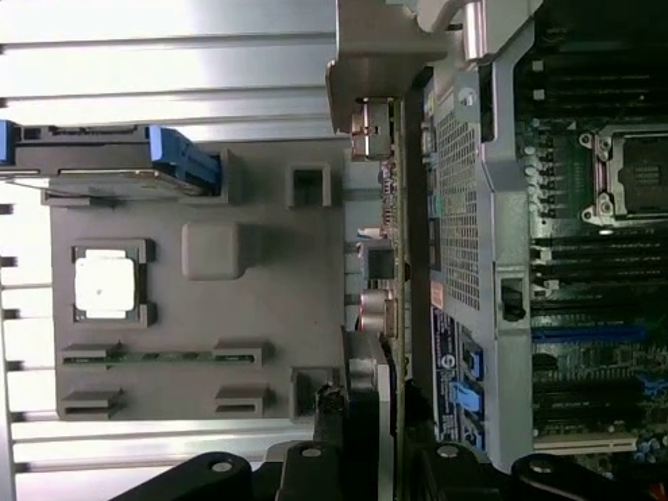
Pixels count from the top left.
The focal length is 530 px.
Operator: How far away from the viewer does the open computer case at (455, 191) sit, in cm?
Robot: 30.8 centimetres
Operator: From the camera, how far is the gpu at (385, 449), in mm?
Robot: 133 millimetres
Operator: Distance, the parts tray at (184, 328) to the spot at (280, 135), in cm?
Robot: 16.3 centimetres
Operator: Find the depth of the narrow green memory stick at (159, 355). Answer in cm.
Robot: 39.2 centimetres
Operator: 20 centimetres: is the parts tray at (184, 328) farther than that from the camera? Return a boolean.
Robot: True
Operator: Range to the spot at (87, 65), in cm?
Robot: 40.4 centimetres
